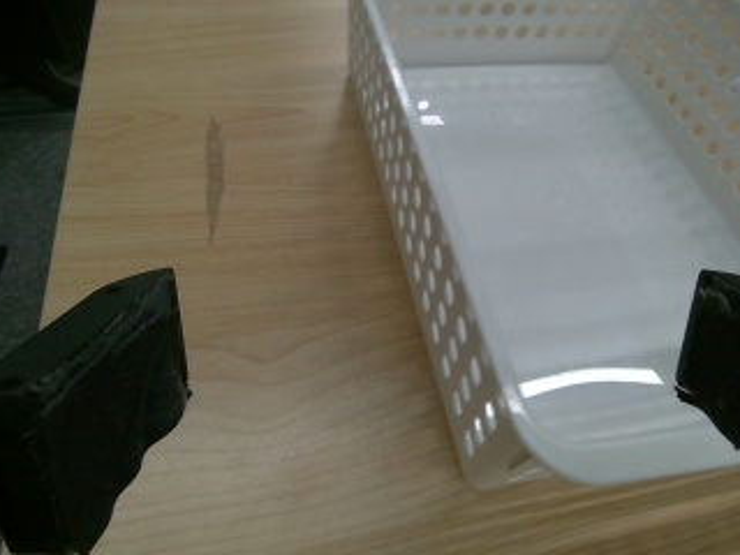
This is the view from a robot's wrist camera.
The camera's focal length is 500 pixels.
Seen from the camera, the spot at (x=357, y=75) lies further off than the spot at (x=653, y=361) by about 6.0cm.
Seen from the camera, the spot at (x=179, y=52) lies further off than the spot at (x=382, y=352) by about 10.5cm.
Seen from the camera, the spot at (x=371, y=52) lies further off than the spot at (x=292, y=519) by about 4.9cm.
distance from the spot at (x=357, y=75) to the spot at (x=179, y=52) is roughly 12.5cm
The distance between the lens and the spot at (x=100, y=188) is 25.7cm.
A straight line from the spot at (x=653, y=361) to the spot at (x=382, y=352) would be 12.5cm long.
